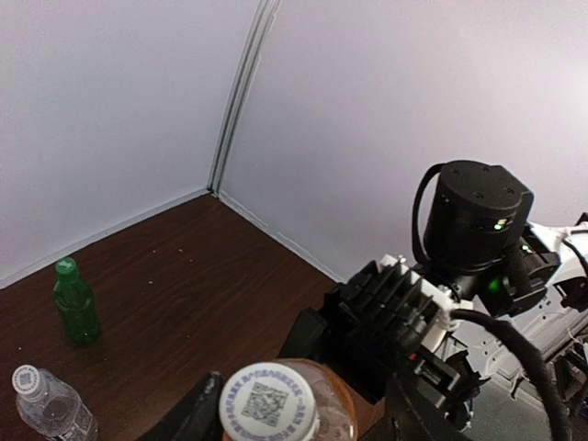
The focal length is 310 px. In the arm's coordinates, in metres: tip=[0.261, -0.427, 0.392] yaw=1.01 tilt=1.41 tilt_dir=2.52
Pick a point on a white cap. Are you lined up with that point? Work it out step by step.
White cap: pixel (268, 403)
Going straight down, the gripper lands: below the image
Gap right in the image ~ -0.013 m
Gap up in the image ~ -0.009 m, after correcting for the viewing angle (in raw pixels, the point is above the landing spot)
Image right, in the arm's axes = (cos(yaw), sin(yaw)) = (cos(1.01), sin(1.01)) = (0.532, 0.847)
Image up, in the arm's axes = (-sin(yaw), cos(yaw)) = (-0.847, 0.532)
Move = gap right * image right + gap up * image up = -0.013 * (0.532, 0.847) + (-0.009) * (-0.847, 0.532) = (0.001, -0.016) m
Goal = tip + move = (0.261, -0.427) + (0.001, -0.016) = (0.262, -0.443) m
Length of the move = sqrt(0.001**2 + (-0.016)**2) = 0.016 m
Lined up (within 0.02 m)? 0.016 < 0.02, so yes
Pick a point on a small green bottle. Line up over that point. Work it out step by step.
Small green bottle: pixel (72, 293)
Going straight down, the gripper lands: below the image
Gap right in the image ~ -0.238 m
Gap up in the image ~ 0.173 m
Image right, in the arm's axes = (cos(yaw), sin(yaw)) = (cos(1.01), sin(1.01)) = (0.532, 0.847)
Image up, in the arm's axes = (-sin(yaw), cos(yaw)) = (-0.847, 0.532)
Move = gap right * image right + gap up * image up = -0.238 * (0.532, 0.847) + 0.173 * (-0.847, 0.532) = (-0.273, -0.110) m
Goal = tip + move = (0.261, -0.427) + (-0.273, -0.110) = (-0.012, -0.537) m
Length of the move = sqrt((-0.273)**2 + (-0.110)**2) = 0.294 m
Lined up before moving (within 0.02 m)? 0.294 >= 0.02, so no
